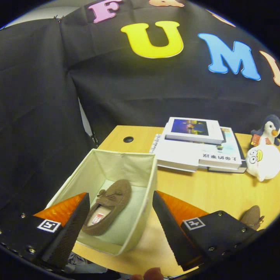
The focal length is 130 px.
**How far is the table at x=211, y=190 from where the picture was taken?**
342 mm.

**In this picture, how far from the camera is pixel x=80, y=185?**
290 mm.

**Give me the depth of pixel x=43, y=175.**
636 mm.

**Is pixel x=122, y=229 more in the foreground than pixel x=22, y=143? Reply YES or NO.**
YES.

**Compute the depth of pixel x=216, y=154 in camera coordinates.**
389 mm.

